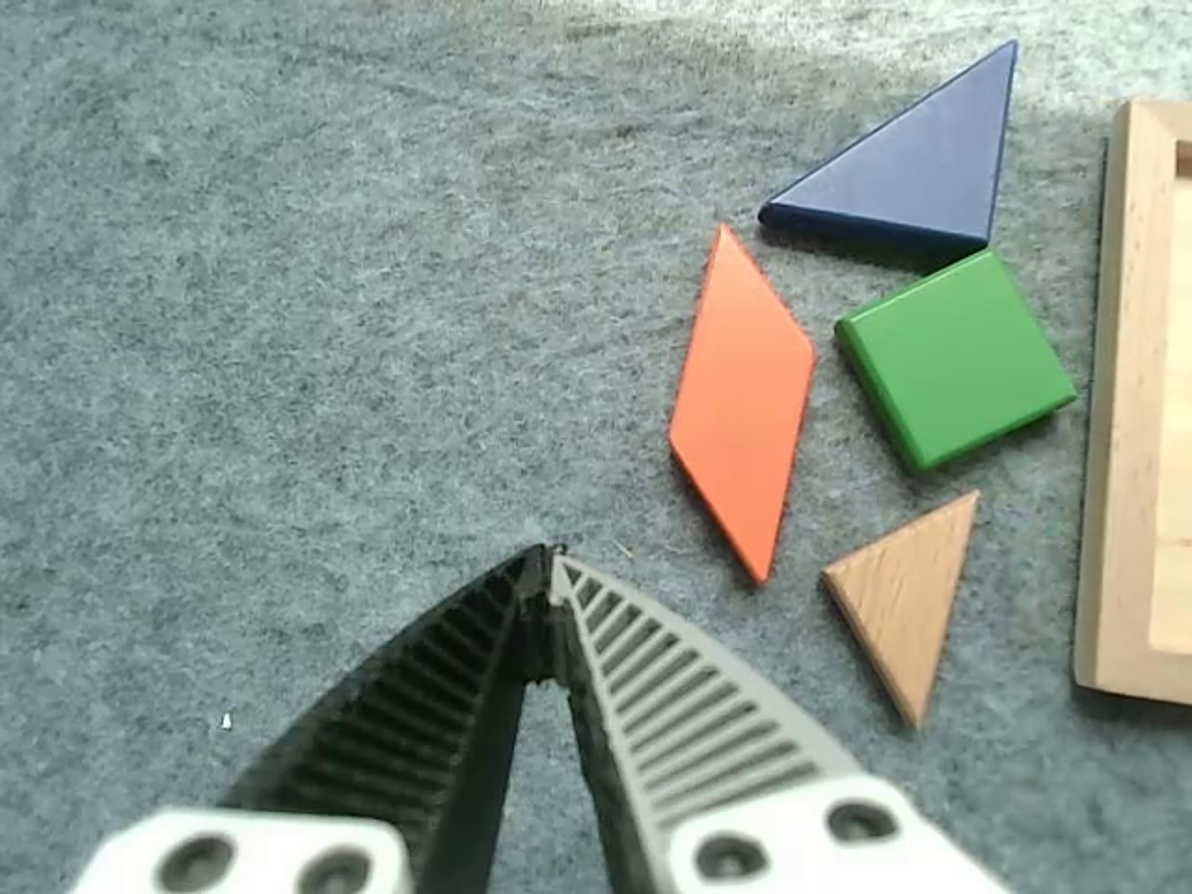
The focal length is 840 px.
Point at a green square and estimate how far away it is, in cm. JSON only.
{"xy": [958, 367], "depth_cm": 16.9}
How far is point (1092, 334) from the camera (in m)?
0.178
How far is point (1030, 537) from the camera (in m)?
0.172
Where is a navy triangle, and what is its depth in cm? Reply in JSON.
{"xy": [913, 185], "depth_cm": 17.6}
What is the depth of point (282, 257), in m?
0.194
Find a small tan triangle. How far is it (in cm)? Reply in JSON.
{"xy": [896, 585], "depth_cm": 16.4}
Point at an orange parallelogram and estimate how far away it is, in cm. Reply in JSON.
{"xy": [747, 371], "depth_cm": 17.1}
